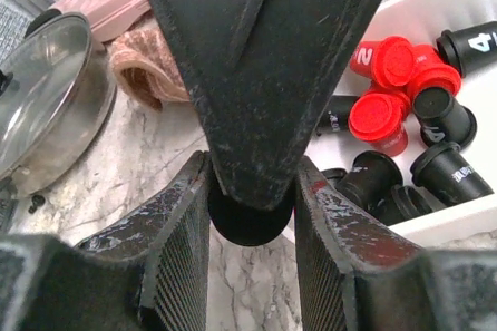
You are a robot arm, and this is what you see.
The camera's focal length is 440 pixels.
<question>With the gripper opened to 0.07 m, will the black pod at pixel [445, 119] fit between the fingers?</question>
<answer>Yes</answer>
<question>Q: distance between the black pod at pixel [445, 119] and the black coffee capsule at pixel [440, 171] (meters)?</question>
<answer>0.032 m</answer>
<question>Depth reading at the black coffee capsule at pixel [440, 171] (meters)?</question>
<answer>0.259 m</answer>
